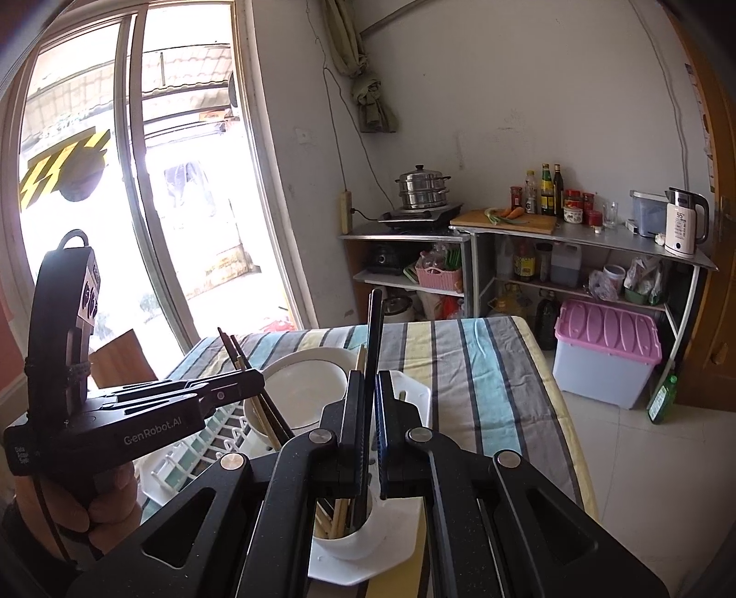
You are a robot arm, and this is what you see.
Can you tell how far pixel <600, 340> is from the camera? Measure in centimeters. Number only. 84.7
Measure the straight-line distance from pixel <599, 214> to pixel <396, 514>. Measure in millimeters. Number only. 1395
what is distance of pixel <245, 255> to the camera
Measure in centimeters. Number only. 342.1
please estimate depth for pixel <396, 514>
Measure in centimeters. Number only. 21.2
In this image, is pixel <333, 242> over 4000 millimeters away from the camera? No.
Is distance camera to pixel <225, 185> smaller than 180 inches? Yes.
